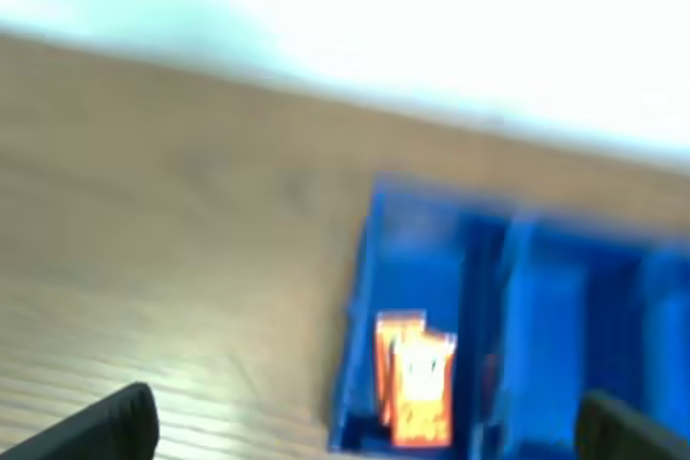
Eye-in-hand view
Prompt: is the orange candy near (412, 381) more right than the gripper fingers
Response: yes

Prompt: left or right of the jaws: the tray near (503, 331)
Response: Easy: right.

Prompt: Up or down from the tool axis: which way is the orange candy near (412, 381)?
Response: Shift down.

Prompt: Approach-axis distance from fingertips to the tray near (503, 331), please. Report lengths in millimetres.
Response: 174 millimetres from the fingertips.

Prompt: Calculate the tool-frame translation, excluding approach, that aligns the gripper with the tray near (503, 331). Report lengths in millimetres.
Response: Shift 82 millimetres to the right and 106 millimetres down.

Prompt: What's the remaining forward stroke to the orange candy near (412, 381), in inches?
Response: 6.4 inches.

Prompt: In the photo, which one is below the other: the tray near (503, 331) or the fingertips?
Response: In the photo, the fingertips are below the tray near (503, 331).

